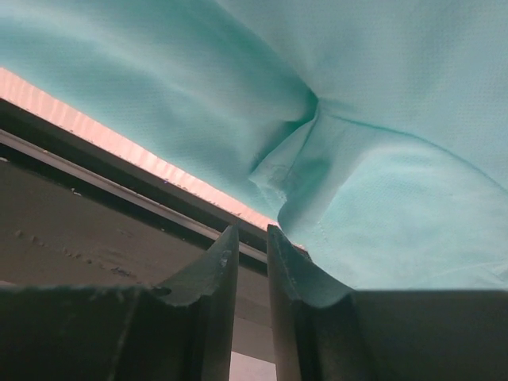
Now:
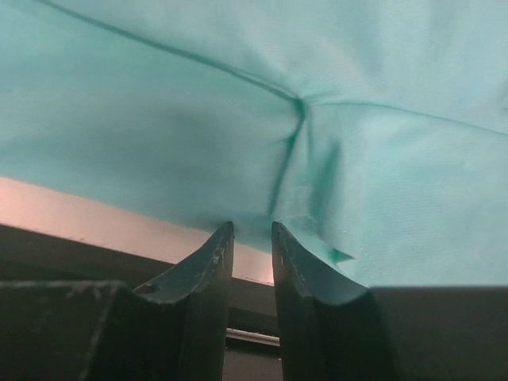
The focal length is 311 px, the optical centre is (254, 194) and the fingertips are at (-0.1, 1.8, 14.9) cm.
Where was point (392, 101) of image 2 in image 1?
[414, 131]
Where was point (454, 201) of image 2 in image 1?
[420, 217]
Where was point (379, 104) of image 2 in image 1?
[398, 131]
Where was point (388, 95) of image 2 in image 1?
[414, 124]
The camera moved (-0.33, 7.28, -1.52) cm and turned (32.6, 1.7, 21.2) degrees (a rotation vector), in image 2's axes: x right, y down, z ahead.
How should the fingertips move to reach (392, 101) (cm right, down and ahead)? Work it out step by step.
Same point in image 1: (414, 131)
Lens distortion: small
Corrected for the turn = (414, 131) rotated by (-32.6, -1.7, -21.2) degrees = (402, 256)
Shift in y = 256 − 101 = 155 px
Pixels from centre = 256 − 194 = 62 px
Depth = (focal length × move down − pixels from centre × move ahead) ÷ shift = (311 × 7.28 − 62 × (-1.52)) ÷ 155 = (2264.08 − (-94.24)) ÷ 155 = 2358.32 ÷ 155 = 15.2 cm
Right of the camera = (x − centre x) × depth ÷ focal length = (392 − 254) × 15.2 ÷ 311 = 6.7 cm
Down from the camera = (y − centre y) × depth ÷ focal length = (101 − 194) × 15.2 ÷ 311 = -4.5 cm
Offset = (right, down, depth) − fingertips = (6.7, -4.5, 15.2) − (-0.1, 1.8, 14.9) = (6.8, -6.3, 0.3) cm
Between the fingers? no
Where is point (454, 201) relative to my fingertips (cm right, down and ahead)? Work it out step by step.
Same point in image 1: (420, 217)
Lens distortion: small
Corrected for the turn = (420, 217) rotated by (-32.6, -1.7, -21.2) degrees = (467, 340)
Shift in y = 340 − 201 = 139 px
Pixels from centre = 340 − 194 = 146 px
Depth = (focal length × move down − pixels from centre × move ahead) ÷ shift = (311 × 7.28 − 146 × (-1.52)) ÷ 139 = (2264.08 − (-221.92)) ÷ 139 = 2486 ÷ 139 = 17.9 cm
Right of the camera ≈ 11.7 cm
Down from the camera ≈ 0.4 cm
Offset = (right, down, depth) − fingertips = (11.7, 0.4, 17.9) − (-0.1, 1.8, 14.9) = (11.8, -1.4, 3.0) cm
Between the fingers? no
